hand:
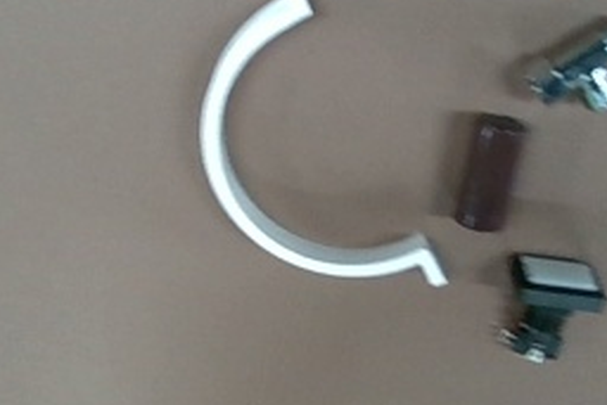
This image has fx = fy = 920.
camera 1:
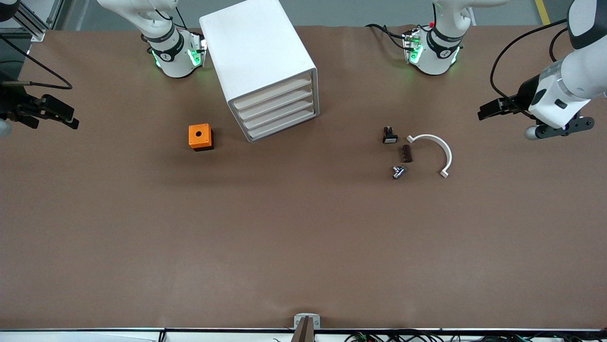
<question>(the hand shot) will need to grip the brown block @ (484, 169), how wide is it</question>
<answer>3 centimetres</answer>
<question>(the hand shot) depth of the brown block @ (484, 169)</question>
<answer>50 centimetres</answer>
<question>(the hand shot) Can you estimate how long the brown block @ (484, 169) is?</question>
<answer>6 centimetres</answer>
